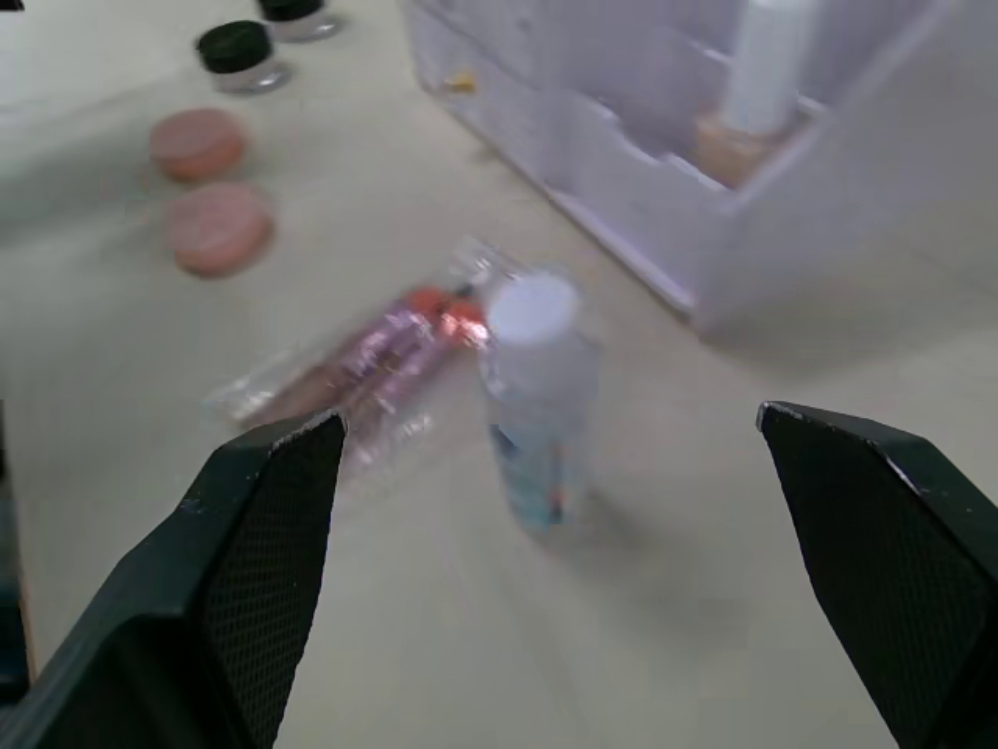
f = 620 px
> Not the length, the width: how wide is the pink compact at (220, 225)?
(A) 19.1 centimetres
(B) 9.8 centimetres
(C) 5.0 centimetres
(C) 5.0 centimetres
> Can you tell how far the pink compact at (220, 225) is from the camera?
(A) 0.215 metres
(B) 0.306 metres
(B) 0.306 metres
